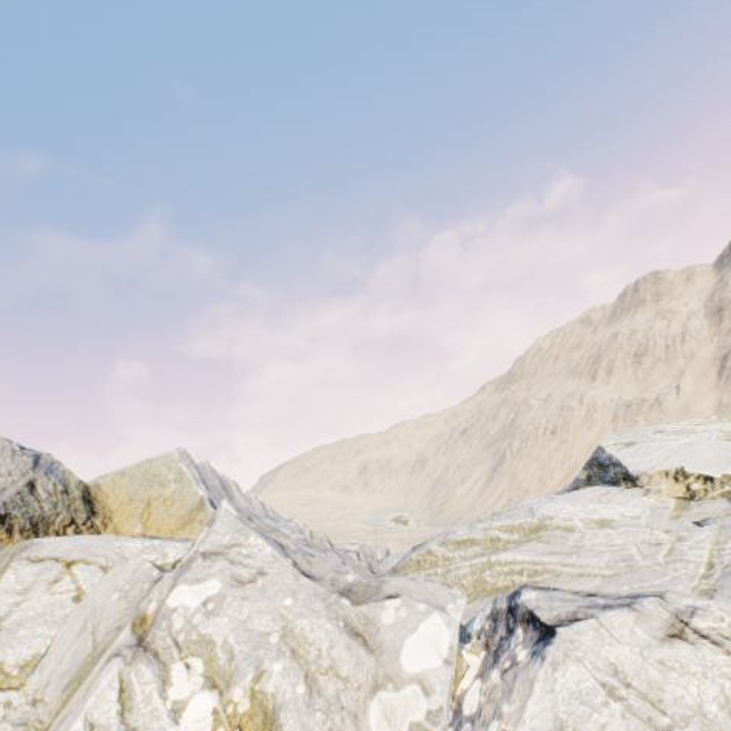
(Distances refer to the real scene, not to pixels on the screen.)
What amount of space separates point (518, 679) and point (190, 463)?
14.5 metres

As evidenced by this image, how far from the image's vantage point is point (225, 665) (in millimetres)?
5842

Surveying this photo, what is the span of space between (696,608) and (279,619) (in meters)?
5.17

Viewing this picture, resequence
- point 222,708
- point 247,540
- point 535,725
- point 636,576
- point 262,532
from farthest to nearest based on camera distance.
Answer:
point 636,576 > point 262,532 > point 247,540 > point 222,708 > point 535,725

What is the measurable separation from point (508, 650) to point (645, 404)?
216 ft

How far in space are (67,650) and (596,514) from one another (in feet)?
39.1

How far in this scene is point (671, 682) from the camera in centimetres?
469

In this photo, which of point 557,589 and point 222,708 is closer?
point 222,708

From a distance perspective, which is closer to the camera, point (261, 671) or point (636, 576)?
point (261, 671)

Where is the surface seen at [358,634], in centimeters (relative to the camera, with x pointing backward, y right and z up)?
(-586, -7, -335)

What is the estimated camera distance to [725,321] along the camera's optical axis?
65.0 meters

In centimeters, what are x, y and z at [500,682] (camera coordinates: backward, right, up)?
(-564, 168, -394)

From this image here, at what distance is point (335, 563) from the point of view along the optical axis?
786cm

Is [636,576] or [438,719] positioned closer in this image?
[438,719]

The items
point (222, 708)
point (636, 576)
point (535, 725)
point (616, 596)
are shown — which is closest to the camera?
point (535, 725)

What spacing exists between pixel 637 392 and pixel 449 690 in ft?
243

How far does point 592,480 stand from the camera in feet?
53.6

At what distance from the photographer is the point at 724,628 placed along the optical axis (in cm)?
502

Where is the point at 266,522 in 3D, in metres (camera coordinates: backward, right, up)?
(-10.14, -2.01, -3.28)

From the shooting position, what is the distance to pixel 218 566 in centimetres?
716

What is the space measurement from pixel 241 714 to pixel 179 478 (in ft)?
40.7

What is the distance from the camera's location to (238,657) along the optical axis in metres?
5.85

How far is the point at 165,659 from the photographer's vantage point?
19.9 feet
